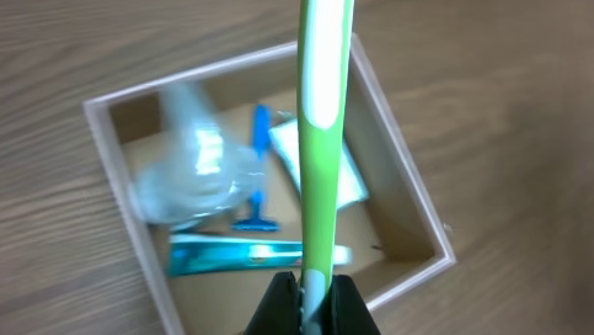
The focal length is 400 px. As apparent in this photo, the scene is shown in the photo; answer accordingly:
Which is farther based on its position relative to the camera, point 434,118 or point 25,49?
point 434,118

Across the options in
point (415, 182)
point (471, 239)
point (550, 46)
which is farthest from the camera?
point (550, 46)

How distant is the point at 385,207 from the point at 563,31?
1.242 feet

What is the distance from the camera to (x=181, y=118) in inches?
7.62

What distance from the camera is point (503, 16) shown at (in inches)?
18.68

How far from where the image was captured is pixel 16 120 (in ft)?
1.072

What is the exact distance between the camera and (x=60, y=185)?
1.067 feet

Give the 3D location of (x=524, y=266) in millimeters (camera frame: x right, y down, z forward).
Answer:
(239, 104, 410)

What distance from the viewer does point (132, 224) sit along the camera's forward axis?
23.9cm

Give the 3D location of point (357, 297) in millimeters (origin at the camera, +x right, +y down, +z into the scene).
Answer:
(12, 26, 80)

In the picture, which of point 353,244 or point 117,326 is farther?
point 353,244

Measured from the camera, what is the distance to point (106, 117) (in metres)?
0.249

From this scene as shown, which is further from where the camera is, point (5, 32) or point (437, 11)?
point (437, 11)

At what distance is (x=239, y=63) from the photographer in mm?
275

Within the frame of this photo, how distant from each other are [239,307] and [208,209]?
0.440 feet

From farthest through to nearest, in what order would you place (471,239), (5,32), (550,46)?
(550,46) → (471,239) → (5,32)

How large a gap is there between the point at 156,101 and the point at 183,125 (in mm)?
100

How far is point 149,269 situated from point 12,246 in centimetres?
14.5

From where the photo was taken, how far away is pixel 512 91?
1.486ft

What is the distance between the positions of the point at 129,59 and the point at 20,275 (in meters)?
0.190

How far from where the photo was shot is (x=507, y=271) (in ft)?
1.325

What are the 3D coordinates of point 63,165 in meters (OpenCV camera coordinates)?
(-0.187, -0.002, 0.328)

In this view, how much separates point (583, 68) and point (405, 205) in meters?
0.374
